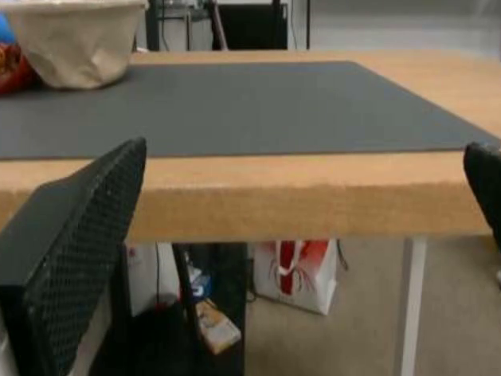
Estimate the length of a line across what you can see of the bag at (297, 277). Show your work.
Real span ~ 30.8 cm
Opposite edges: (253, 277), (334, 277)
Apparent span = 334 - 253 = 81 px
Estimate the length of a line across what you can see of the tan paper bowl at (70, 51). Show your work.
Real span ~ 8.4 cm
Opposite edges: (69, 2), (71, 88)
Apparent span = sqrt((71 - 69)**2 + (88 - 2)**2) = 86 px
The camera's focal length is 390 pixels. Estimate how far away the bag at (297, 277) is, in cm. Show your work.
Distance = focal length * real span / apparent span = 390 * 30.8 / 81 = 148.3 cm
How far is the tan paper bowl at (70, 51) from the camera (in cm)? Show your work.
Distance = focal length * real span / apparent span = 390 * 8.4 / 86 = 38.1 cm
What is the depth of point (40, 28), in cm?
35.0
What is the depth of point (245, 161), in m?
0.211
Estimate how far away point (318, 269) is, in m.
1.359
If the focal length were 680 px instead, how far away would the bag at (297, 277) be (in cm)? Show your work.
Distance = focal length * real span / apparent span = 680 * 30.8 / 81 = 258.6 cm
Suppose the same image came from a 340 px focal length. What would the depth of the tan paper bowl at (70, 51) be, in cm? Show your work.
Distance = focal length * real span / apparent span = 340 * 8.4 / 86 = 33.2 cm
